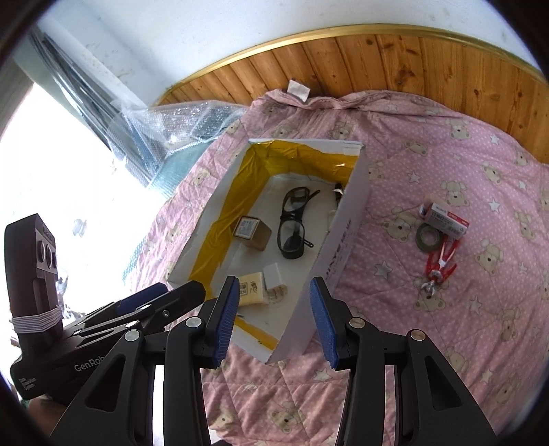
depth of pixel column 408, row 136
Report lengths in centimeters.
34.9 centimetres
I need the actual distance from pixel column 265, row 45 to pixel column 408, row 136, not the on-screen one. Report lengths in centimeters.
42.1 centimetres
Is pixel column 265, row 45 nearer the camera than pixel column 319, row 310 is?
no
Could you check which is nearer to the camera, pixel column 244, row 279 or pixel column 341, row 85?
pixel column 244, row 279
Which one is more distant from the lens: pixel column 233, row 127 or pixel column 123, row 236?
pixel column 123, row 236
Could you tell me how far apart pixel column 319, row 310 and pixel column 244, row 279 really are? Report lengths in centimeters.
28.6 centimetres
